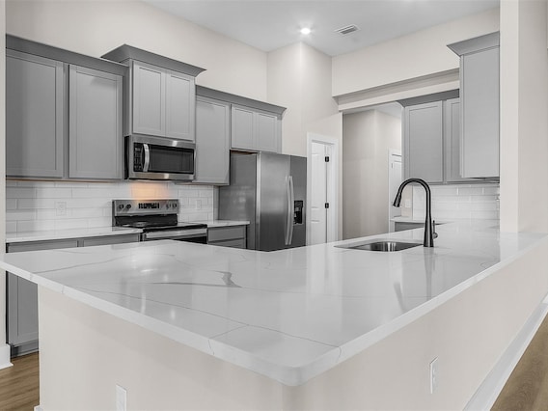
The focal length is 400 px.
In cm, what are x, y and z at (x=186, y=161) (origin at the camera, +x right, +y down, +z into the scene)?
(-93, -47, 426)

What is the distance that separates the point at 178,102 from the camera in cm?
417

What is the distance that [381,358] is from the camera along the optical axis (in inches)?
49.7

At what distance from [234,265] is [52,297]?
94 cm

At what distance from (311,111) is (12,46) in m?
3.56

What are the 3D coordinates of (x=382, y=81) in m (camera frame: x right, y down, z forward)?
(1.47, -1.68, 5.40)

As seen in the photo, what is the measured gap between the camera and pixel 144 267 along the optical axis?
4.87 feet

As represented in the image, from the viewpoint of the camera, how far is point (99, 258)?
169 centimetres

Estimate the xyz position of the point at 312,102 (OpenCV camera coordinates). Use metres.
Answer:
(0.53, -1.44, 5.60)

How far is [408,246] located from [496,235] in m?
0.83

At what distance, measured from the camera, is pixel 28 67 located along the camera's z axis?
10.4ft

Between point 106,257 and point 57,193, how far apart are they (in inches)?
90.9

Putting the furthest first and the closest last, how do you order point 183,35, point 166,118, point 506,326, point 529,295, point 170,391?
point 183,35 → point 166,118 → point 529,295 → point 506,326 → point 170,391

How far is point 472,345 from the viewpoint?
2012mm

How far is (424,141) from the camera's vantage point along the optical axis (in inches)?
198

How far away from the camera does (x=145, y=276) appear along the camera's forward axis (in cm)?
133

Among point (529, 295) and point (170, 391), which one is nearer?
point (170, 391)

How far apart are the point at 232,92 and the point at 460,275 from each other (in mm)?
4525

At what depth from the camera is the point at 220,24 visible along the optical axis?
4931 millimetres

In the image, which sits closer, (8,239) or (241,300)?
(241,300)

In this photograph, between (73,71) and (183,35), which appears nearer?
(73,71)

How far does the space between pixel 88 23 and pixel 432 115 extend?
3.98m

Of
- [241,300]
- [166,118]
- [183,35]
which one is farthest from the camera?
[183,35]
